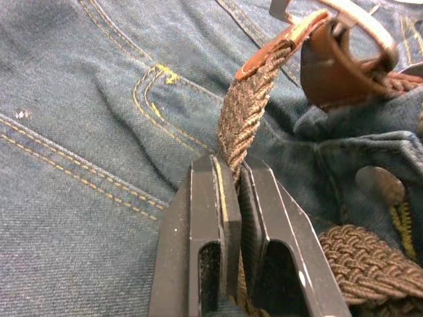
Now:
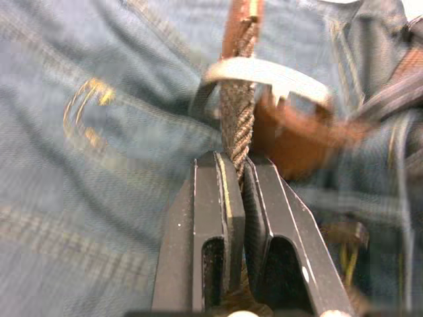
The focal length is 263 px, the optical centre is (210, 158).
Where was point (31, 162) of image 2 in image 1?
[104, 124]
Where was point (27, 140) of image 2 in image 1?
[102, 107]
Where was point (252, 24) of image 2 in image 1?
moved
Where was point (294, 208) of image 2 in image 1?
on the gripper
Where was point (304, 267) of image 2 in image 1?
on the gripper
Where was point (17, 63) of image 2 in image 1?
[101, 45]
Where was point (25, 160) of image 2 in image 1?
[99, 122]
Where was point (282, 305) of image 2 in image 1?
on the gripper
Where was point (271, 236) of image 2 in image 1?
on the gripper
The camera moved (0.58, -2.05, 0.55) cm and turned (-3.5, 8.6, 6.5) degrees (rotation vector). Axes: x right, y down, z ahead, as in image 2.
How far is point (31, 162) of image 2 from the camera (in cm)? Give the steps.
In image 1: (104, 124)
Lens distortion: small
With the camera's turn undone = (104, 124) rotated by (3.5, -8.6, -6.5) degrees = (49, 120)
Shift in y = 120 - 162 = -42 px
Pixels from centre = 120 - 158 = -38 px
Depth = (focal length * move down - pixels from centre * move ahead) / shift = (263 * (-2.05) - (-38) * 0.55) / (-42) = (-539.15 - (-20.9)) / (-42) = -518.25 / (-42) = 12.3 cm
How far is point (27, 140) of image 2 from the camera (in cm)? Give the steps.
In image 1: (102, 107)
Lens distortion: small
With the camera's turn undone = (102, 107) rotated by (3.5, -8.6, -6.5) degrees = (44, 101)
Shift in y = 101 - 140 = -39 px
Pixels from centre = 101 - 158 = -57 px
Depth = (focal length * move down - pixels from centre * move ahead) / shift = (263 * (-2.05) - (-57) * 0.55) / (-39) = (-539.15 - (-31.35)) / (-39) = -507.8 / (-39) = 13.0 cm
